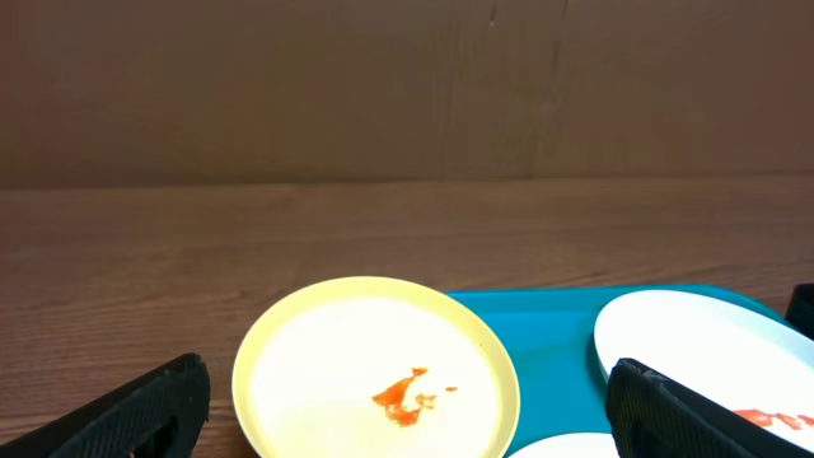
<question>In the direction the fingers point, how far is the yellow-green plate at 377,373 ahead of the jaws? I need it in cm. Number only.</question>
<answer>14.8</answer>
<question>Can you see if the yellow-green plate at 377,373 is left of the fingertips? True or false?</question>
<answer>True.</answer>
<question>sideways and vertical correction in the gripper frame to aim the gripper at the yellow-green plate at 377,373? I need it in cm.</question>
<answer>left 2.2, then down 14.8</answer>
